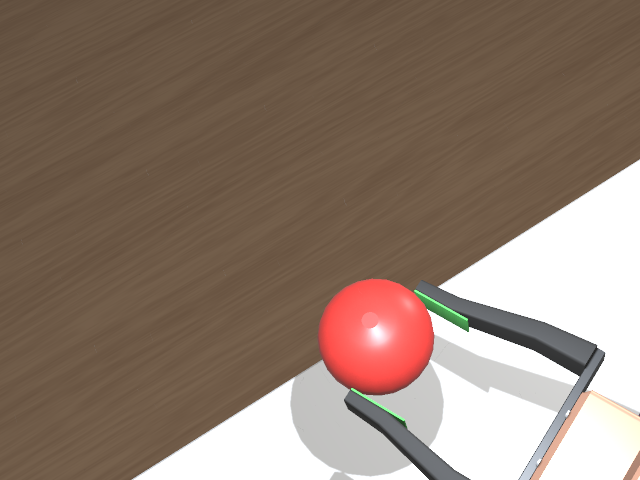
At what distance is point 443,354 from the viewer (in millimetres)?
1109

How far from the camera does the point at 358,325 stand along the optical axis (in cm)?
78.9

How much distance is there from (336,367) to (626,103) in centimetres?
156.4

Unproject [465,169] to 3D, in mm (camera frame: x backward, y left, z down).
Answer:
(-2169, -240, -116)

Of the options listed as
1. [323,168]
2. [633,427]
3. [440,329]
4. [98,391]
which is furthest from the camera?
[323,168]

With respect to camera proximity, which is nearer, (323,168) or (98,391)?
(98,391)

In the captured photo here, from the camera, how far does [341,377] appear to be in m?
0.802

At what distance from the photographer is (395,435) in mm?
787

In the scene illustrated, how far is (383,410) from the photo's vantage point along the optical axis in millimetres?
794

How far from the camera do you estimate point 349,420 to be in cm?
107.7

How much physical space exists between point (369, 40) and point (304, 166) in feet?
0.959

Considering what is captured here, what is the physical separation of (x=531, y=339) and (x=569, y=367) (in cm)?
3.0

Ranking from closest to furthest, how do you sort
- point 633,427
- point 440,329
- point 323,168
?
point 633,427
point 440,329
point 323,168

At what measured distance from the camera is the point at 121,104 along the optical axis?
2.233 metres

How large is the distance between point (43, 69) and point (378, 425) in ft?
5.303

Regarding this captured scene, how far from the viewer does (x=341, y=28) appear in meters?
2.325

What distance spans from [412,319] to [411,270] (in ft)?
4.189

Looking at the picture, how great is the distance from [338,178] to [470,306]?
1.356 meters

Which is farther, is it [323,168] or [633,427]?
[323,168]

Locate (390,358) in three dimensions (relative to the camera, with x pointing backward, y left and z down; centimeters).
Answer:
(-78.6, -4.2, 7.1)

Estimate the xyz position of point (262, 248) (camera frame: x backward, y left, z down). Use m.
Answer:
(-2.086, 0.091, 0.013)

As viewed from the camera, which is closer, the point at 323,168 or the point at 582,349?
the point at 582,349

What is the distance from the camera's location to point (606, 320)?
112.7 cm
